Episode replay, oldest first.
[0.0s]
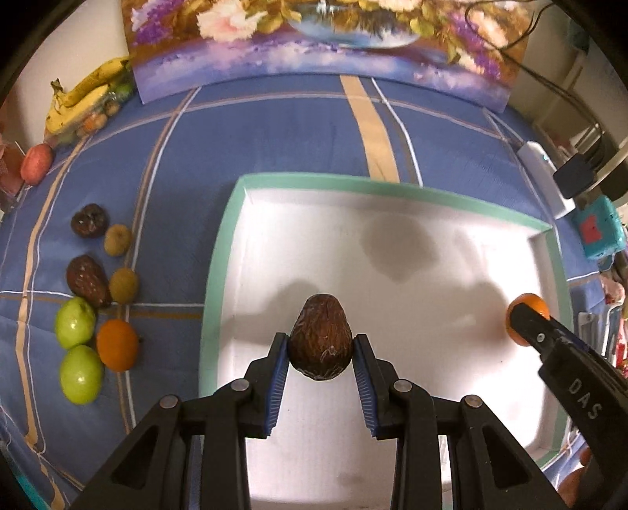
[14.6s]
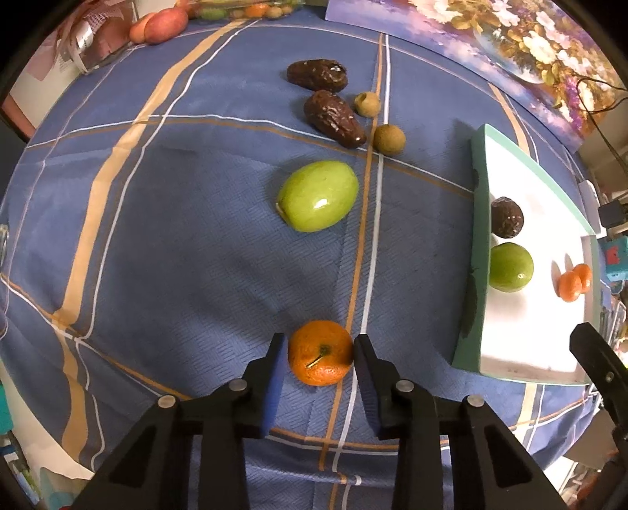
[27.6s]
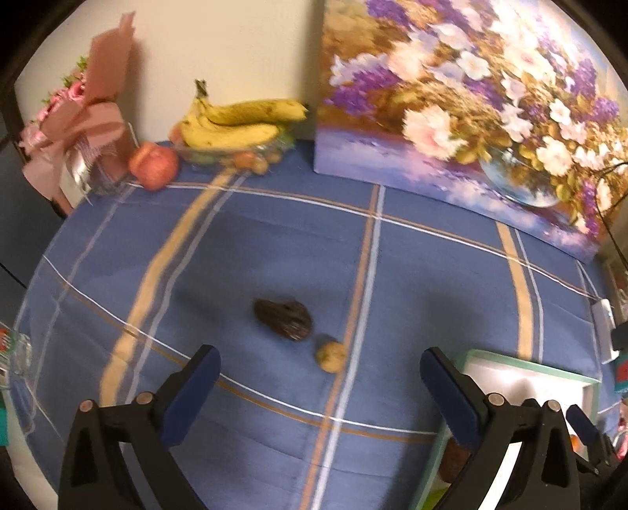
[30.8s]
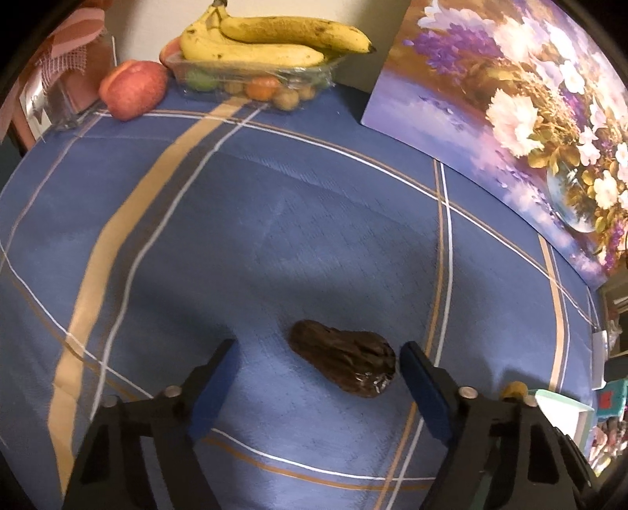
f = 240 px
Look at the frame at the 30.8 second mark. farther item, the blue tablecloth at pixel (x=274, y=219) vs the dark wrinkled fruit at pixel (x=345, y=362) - the blue tablecloth
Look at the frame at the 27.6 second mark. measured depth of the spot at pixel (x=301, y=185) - 30.9 cm
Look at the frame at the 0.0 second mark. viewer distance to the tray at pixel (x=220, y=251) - 12.7 cm
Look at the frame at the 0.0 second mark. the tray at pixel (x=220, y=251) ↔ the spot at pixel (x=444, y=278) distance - 14.9 cm
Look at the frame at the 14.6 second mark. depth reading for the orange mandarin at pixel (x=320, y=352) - 11.4 cm
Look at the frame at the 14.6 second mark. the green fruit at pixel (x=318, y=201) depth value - 12.5 cm
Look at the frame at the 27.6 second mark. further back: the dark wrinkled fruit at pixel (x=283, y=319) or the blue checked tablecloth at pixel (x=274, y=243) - the blue checked tablecloth
